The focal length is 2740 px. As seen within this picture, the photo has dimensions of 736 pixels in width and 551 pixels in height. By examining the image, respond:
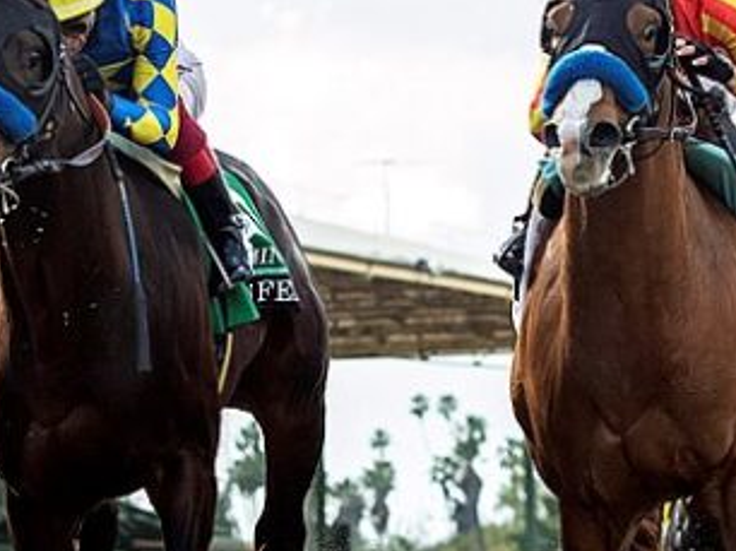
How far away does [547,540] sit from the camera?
55.5m

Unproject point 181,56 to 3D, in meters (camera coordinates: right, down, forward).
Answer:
(-0.71, -0.83, 10.45)

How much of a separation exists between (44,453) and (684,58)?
2275 mm

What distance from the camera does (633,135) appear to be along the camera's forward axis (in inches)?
291

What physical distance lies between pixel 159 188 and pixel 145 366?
81 cm

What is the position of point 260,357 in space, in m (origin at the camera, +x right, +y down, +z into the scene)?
(-0.40, 0.30, 10.17)

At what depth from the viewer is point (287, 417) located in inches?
404

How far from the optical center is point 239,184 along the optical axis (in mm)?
9967

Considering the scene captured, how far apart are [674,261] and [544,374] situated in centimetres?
55

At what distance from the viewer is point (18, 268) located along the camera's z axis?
8258 millimetres

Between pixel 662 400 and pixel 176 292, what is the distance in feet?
5.48

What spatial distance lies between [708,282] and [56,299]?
1953 mm

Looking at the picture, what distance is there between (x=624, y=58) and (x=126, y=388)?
6.27ft

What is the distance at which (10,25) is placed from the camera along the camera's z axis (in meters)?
7.82

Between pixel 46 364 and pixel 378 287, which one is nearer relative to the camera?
pixel 46 364

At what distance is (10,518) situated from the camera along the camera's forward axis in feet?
27.8

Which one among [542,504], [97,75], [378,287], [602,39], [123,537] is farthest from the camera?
[542,504]

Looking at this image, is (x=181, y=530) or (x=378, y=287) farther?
(x=378, y=287)

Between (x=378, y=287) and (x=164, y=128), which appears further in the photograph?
(x=378, y=287)

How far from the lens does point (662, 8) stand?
24.9 ft

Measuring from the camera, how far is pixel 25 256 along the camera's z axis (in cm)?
824

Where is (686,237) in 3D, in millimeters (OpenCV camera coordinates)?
(919, -111, 7888)

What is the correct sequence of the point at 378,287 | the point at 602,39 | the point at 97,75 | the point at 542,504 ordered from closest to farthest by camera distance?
the point at 602,39 → the point at 97,75 → the point at 378,287 → the point at 542,504
